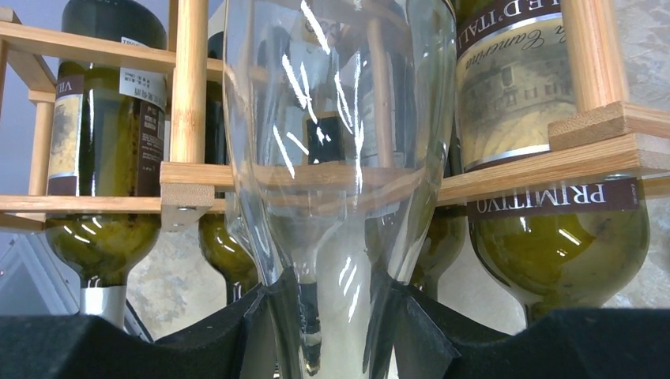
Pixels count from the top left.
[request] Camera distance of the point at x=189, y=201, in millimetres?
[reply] 137mm
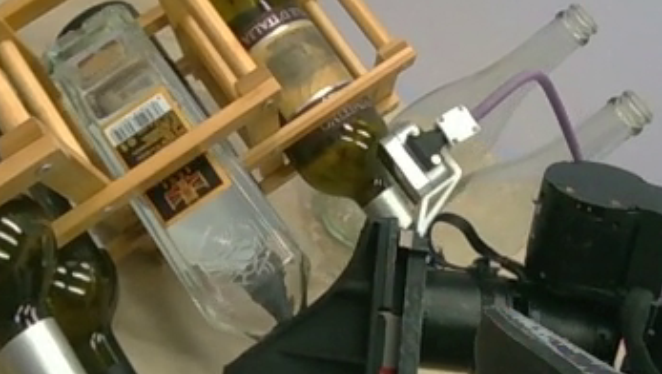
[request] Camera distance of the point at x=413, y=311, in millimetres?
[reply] 438mm
